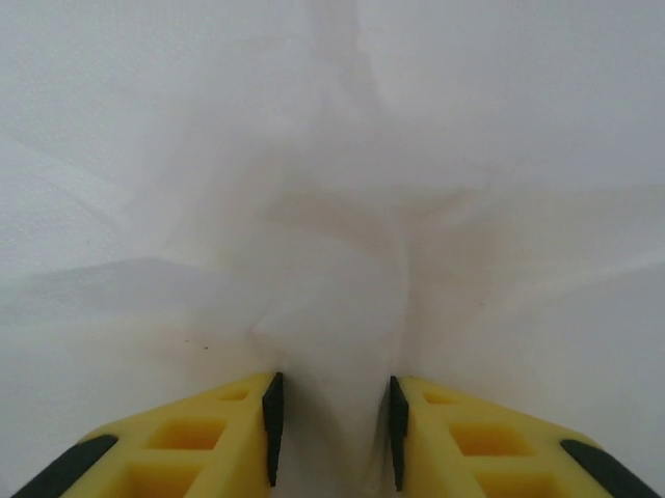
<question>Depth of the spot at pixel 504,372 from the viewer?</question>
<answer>around 0.084 m</answer>
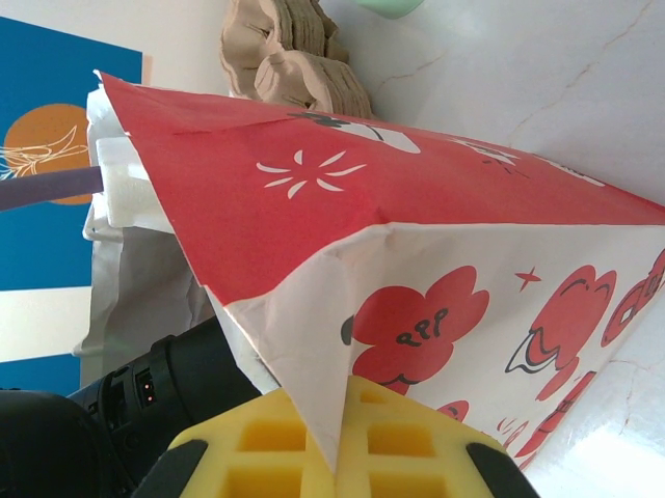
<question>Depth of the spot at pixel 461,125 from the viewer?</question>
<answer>around 0.326 m</answer>
